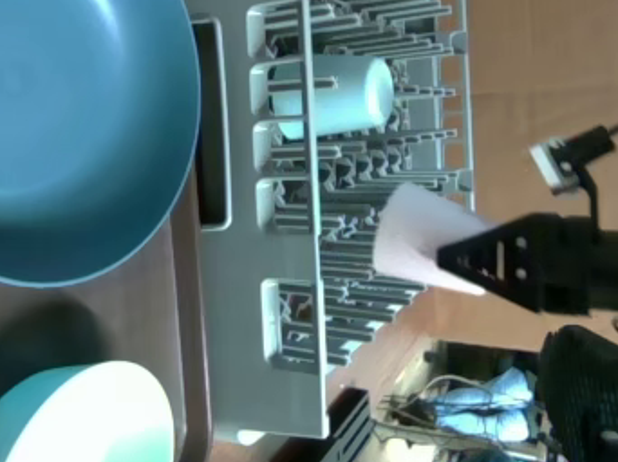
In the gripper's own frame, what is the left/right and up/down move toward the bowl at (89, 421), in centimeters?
The in-plane displacement from the gripper axis to the bowl at (89, 421) amounts to 9.0 centimeters to the left and 18.6 centimeters down.

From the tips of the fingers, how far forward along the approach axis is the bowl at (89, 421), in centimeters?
13.8 centimeters more.

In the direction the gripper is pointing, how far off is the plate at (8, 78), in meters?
Approximately 0.219 meters.

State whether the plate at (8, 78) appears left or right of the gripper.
Left, that's it.

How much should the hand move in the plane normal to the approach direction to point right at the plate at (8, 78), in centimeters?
Move 13.3 centimeters to the left and 2.8 centimeters down.

